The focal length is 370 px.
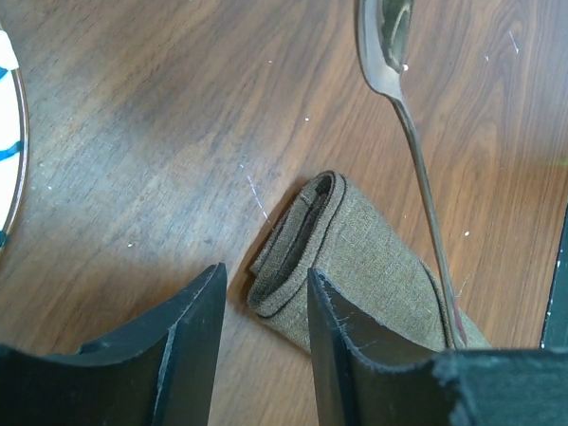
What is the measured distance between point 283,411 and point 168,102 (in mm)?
167

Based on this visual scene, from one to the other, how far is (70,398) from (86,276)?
0.384 feet

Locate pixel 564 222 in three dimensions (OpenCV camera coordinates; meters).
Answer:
(0.315, 0.011, 0.408)

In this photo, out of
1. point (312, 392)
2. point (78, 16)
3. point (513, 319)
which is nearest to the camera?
point (78, 16)

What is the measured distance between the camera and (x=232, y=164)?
18.8 centimetres

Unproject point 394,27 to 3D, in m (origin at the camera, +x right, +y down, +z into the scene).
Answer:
(0.032, -0.054, 0.106)

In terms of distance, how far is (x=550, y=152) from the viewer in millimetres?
398

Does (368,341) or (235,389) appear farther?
(235,389)

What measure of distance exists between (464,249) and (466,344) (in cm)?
8.7

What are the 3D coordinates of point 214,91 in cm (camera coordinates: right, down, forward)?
(-3.5, -6.1, 18.5)

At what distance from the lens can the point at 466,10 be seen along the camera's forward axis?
1.046ft

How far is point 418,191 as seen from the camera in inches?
10.56

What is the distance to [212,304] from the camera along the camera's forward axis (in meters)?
0.117

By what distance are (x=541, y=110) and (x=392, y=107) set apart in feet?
0.803

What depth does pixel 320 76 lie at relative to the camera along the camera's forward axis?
222 millimetres

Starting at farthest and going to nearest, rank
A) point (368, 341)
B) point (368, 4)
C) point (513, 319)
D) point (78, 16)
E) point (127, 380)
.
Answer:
point (513, 319) → point (78, 16) → point (368, 4) → point (368, 341) → point (127, 380)

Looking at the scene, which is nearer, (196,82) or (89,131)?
(89,131)

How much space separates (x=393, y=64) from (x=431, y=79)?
7.93 inches

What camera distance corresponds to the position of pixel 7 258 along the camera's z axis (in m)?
0.135

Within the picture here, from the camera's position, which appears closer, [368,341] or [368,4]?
[368,341]

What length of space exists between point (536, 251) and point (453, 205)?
0.485ft

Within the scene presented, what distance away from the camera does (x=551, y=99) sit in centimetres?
40.7

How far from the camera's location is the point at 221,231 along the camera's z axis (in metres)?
0.182
